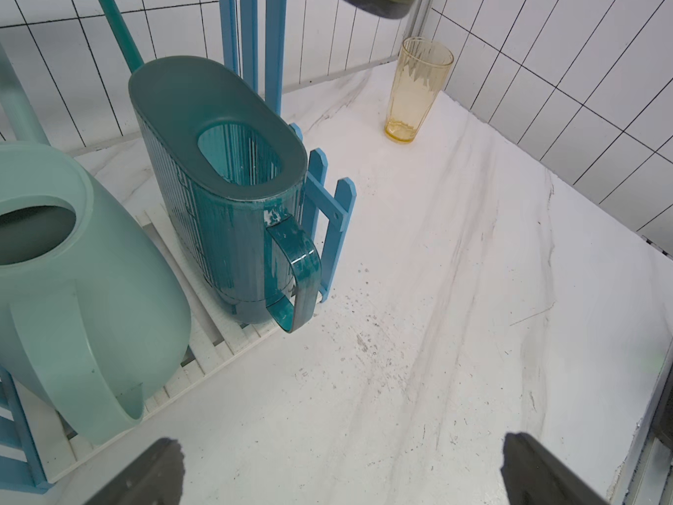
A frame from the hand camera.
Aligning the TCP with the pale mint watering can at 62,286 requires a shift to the left.
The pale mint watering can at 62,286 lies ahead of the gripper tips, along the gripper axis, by 0.092 m.
